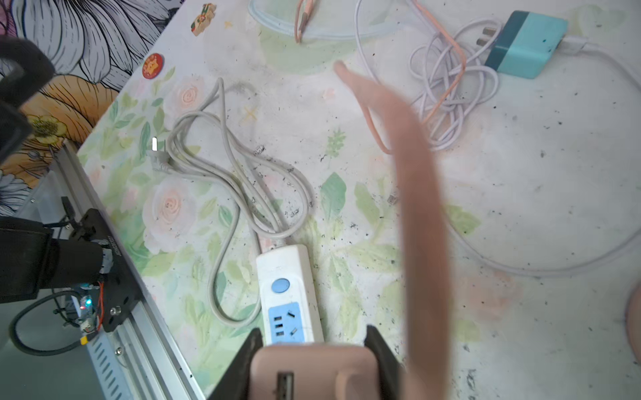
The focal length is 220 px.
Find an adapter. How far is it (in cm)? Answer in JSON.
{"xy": [532, 32], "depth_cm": 19.9}
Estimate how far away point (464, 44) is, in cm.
24.2
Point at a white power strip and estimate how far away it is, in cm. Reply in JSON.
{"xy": [285, 282], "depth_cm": 22.2}
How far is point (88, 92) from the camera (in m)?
0.460
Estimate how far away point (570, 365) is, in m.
0.167
